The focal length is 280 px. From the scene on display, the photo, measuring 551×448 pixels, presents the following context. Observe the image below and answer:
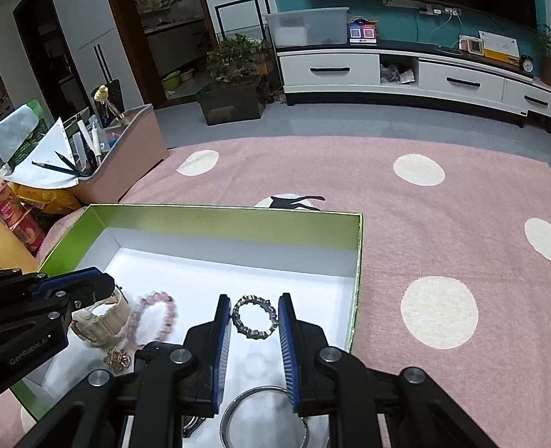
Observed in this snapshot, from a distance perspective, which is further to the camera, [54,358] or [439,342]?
[54,358]

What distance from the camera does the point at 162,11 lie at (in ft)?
9.296

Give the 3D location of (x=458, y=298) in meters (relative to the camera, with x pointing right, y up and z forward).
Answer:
(0.157, -0.061, 0.193)

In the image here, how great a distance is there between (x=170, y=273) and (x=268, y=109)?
165.3 centimetres

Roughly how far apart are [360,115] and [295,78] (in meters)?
0.458

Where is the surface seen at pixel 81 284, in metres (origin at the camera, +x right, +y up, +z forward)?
(-0.126, -0.039, 0.147)

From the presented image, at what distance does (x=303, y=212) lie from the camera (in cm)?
19.0

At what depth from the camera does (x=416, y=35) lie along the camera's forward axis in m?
1.350

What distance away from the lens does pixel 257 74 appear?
63.98 inches

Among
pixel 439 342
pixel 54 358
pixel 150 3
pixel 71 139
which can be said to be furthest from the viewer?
pixel 150 3

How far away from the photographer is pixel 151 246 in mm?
274

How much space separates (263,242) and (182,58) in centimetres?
345.8

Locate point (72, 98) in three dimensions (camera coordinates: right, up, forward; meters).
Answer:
(-2.835, 1.824, 2.856)

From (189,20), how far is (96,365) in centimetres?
391.2

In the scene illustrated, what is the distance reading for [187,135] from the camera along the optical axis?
1647 millimetres

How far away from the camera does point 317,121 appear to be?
1.470 meters

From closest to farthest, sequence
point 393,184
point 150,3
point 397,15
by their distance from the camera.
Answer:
point 393,184, point 397,15, point 150,3

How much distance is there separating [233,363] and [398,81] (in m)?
1.742

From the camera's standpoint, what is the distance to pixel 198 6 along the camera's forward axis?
2817mm

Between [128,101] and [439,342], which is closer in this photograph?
[439,342]

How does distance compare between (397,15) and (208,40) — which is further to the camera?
(208,40)

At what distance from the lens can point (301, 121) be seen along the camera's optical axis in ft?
4.893

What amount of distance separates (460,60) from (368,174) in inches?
59.83
